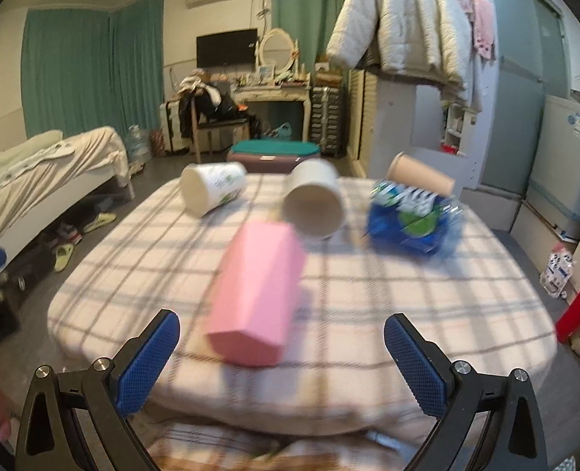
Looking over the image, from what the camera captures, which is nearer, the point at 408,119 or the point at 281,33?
the point at 408,119

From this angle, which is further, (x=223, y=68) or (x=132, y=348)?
(x=223, y=68)

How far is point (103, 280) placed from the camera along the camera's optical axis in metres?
0.211

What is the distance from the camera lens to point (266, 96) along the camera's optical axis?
6.682ft

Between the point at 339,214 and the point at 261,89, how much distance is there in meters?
2.241

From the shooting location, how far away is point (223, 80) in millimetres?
2276

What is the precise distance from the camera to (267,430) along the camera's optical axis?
141mm

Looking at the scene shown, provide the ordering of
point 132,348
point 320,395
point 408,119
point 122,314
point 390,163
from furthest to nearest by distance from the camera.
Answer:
point 390,163 → point 408,119 → point 122,314 → point 320,395 → point 132,348

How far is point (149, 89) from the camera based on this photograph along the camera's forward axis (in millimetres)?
2444

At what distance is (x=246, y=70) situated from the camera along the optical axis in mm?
2234

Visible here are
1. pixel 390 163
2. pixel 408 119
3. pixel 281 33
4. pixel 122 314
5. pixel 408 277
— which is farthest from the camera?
pixel 281 33

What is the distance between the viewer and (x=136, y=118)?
2682 mm

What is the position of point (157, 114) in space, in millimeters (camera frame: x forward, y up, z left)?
(2625, 1607, 1726)

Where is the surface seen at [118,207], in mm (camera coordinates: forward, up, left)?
(1467, 210, 1240)

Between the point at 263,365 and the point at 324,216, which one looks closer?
the point at 263,365

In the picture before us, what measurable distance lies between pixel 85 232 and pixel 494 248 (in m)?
1.861

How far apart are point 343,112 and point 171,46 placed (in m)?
2.280

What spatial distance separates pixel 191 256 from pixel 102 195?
1847 mm

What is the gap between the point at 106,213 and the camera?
139.1 cm

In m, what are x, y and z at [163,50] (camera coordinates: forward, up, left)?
(2.138, 2.349, 1.555)

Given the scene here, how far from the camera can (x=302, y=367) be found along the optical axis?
0.494ft

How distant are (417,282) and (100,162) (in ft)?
5.576

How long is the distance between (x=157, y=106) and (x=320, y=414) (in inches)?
138.23
